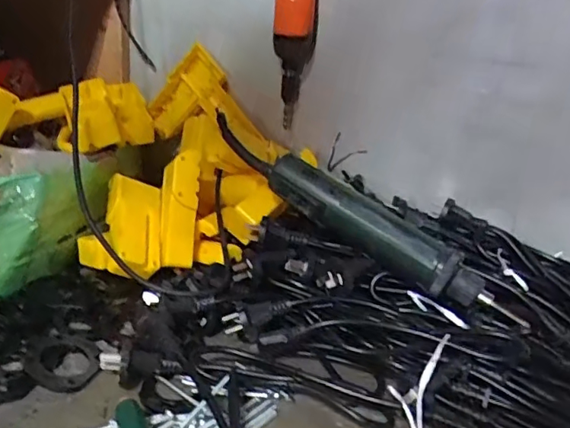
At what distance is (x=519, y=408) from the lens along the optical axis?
40.8 cm

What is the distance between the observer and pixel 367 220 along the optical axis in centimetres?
48.2

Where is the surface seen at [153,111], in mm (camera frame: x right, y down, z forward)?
(-166, -129, 697)

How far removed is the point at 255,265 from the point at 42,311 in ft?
0.62

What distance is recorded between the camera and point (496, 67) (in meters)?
0.48

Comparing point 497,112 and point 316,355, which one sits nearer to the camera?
point 316,355

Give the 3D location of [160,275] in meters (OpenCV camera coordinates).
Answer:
(-0.120, 0.059, 0.534)

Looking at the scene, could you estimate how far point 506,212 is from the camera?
582 millimetres

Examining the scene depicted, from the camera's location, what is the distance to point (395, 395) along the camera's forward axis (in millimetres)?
396

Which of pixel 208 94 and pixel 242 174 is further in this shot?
pixel 208 94

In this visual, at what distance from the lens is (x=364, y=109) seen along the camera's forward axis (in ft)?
1.87

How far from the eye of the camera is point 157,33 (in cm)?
68.2

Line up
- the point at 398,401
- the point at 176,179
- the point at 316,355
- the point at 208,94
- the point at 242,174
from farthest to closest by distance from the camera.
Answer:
the point at 208,94
the point at 242,174
the point at 176,179
the point at 316,355
the point at 398,401

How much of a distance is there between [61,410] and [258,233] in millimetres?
217

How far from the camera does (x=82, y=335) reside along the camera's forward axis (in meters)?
0.46

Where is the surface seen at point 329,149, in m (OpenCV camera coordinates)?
(0.052, -0.075, 0.648)

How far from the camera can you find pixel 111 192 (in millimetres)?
569

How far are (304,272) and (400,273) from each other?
0.280 ft

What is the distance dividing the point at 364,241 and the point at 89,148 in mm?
277

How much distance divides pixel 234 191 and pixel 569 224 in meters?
0.35

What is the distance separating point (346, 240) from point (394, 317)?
0.271ft

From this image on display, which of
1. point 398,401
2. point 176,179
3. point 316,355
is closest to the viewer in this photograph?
point 398,401
